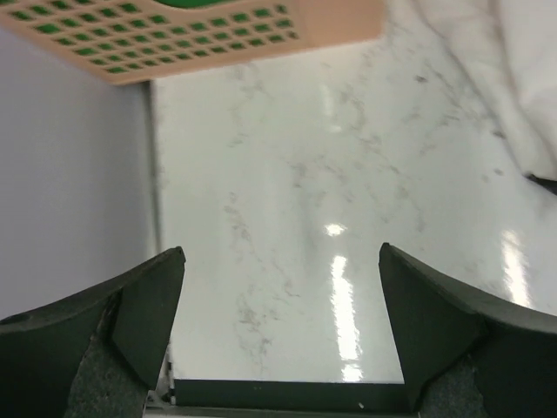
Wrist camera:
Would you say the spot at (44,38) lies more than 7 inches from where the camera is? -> yep
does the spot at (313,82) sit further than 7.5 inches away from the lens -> yep
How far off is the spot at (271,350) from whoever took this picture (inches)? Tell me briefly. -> Somewhere near 13.7 inches.
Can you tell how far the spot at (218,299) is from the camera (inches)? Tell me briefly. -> Looks like 14.4 inches.
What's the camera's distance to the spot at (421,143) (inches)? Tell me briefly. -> Roughly 12.6 inches from the viewpoint.
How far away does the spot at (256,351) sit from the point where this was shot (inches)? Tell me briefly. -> Depth: 13.8 inches.
